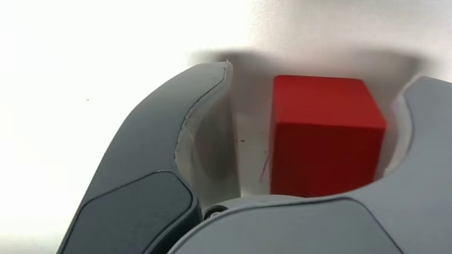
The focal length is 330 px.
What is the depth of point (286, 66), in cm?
15.1
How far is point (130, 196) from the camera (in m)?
0.071
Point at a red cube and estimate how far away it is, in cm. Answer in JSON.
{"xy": [326, 134], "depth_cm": 11.5}
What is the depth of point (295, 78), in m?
0.149
